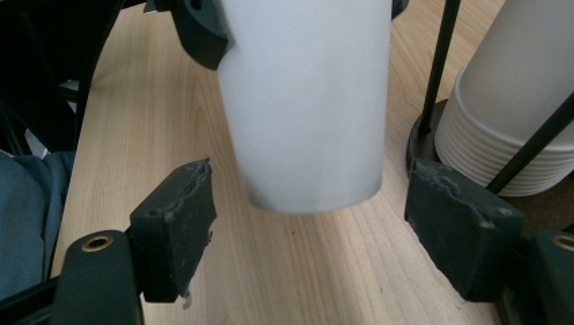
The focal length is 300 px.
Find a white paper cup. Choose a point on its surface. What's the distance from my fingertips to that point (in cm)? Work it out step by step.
Where the fingertips would meet: at (309, 179), depth ≈ 11.2 cm
White paper cup: at (303, 69), depth ≈ 7.9 cm
Forward = object depth − fingertip depth = 7.9 − 11.2 = -3.3 cm
Right of the fingertips ≈ -0.4 cm
Down from the fingertips ≈ -3.1 cm
Straight-line distance = √(forward² + right² + down²) = √((-3.3)² + (-0.4)² + (-3.1)²) = 4.5 cm
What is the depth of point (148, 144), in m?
0.27
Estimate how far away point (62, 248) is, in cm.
22.5
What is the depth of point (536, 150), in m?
0.12
